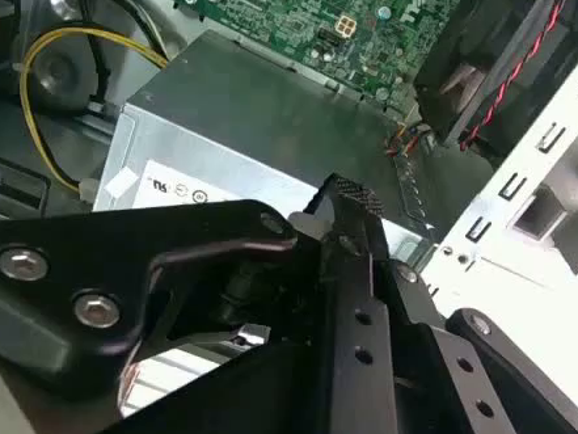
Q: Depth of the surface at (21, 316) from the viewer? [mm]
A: Roughly 68 mm
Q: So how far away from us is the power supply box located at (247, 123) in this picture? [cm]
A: Roughly 24.1 cm
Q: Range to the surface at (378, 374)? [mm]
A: Roughly 82 mm
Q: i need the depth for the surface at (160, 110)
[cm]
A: Roughly 21.2 cm
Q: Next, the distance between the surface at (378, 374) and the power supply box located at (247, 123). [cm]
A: Roughly 17.6 cm
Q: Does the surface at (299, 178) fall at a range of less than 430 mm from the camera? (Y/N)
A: Y
